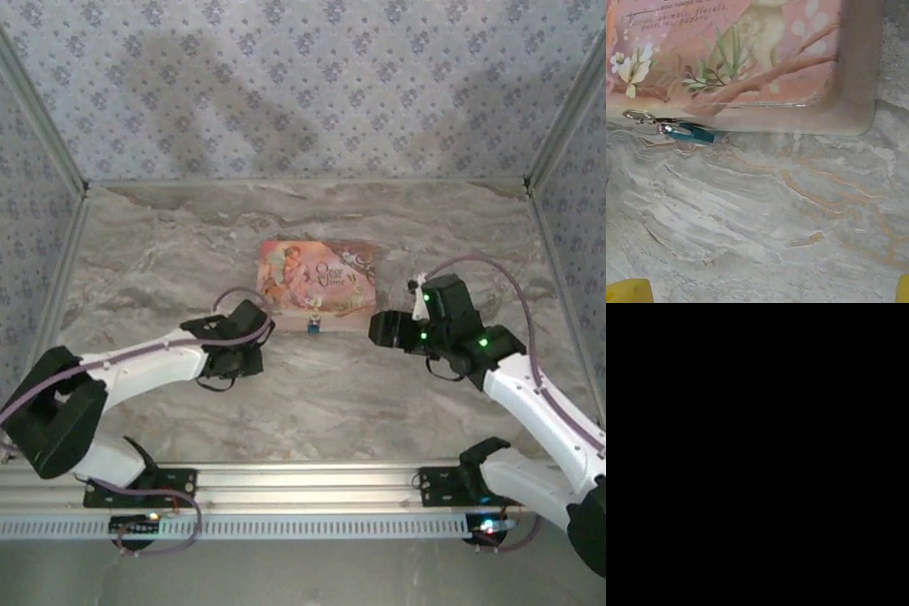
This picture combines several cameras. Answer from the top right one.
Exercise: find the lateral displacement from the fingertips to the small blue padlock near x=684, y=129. 58mm left
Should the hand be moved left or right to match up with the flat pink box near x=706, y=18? Left
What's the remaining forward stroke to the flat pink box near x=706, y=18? 128mm
